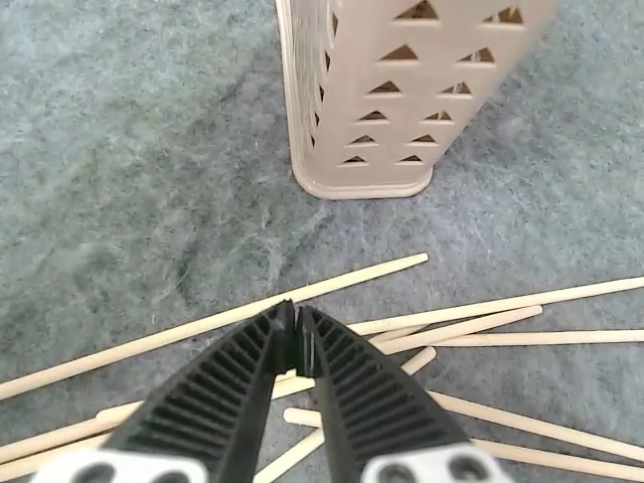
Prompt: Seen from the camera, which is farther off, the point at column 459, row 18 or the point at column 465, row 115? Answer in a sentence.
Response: Between the point at column 465, row 115 and the point at column 459, row 18, the one that lies farther from the camera is the point at column 465, row 115.

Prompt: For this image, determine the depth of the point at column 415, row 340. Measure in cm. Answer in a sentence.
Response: The point at column 415, row 340 lies at roughly 20.5 centimetres from the camera.

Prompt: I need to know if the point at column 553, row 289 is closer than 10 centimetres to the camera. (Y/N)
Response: N.

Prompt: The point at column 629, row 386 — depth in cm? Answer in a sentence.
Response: The depth of the point at column 629, row 386 is 21.5 centimetres.

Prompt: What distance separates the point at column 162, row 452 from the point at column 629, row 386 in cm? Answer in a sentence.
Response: The estimated distance from the point at column 629, row 386 to the point at column 162, row 452 is 22.3 centimetres.

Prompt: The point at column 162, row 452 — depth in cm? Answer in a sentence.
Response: The camera is separated from the point at column 162, row 452 by 8.0 centimetres.

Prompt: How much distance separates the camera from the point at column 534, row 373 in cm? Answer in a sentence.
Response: Seen from the camera, the point at column 534, row 373 lies at a depth of 21.2 centimetres.

